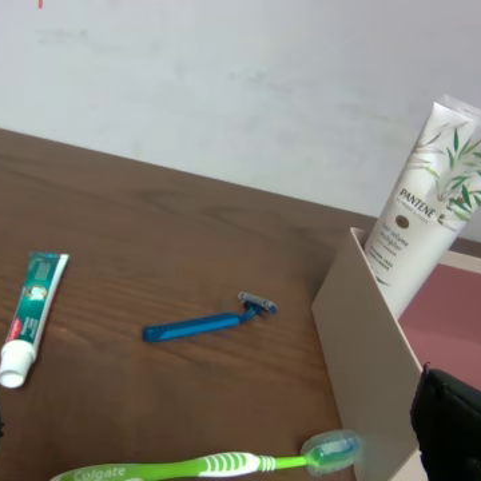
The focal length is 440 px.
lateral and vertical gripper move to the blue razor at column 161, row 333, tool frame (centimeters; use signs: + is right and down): -2.8, 13.7
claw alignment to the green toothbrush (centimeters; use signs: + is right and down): 8.5, 16.3
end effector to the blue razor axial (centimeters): 19.7
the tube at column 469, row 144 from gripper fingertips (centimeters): 27.4
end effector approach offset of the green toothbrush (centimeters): 11.5
